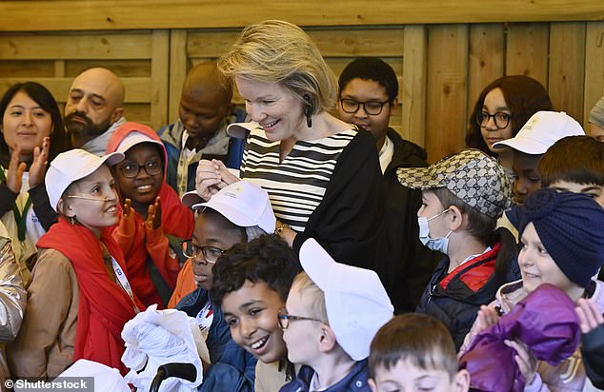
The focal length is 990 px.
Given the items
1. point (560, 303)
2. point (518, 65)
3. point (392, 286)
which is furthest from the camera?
point (518, 65)

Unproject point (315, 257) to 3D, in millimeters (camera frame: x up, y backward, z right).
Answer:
(-174, -2807, 39)

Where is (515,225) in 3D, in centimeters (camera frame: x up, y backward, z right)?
(-9, -306, 66)

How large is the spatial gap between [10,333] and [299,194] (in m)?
1.22

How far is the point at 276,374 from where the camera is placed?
3.19m

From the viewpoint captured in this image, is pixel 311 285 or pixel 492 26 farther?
pixel 492 26

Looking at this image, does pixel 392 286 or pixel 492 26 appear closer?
pixel 392 286

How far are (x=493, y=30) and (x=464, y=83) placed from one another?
295mm

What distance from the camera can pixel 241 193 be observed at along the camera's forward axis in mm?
3383

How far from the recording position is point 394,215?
4191mm

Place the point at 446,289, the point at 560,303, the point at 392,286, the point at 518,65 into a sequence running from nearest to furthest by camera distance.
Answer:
1. the point at 560,303
2. the point at 446,289
3. the point at 392,286
4. the point at 518,65

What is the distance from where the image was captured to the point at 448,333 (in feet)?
8.31

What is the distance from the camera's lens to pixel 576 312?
244 cm

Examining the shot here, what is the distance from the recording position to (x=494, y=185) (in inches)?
132

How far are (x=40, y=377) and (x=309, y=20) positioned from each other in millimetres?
2452

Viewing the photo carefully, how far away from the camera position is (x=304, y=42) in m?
3.38

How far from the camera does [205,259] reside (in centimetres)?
351

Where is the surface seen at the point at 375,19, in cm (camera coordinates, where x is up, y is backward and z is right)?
(91, -512, 38)

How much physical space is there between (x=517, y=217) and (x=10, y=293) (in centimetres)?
190

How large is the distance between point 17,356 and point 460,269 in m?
1.72

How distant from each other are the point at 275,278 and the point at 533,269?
33.6 inches

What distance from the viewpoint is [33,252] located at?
4.47 meters

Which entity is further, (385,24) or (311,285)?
(385,24)
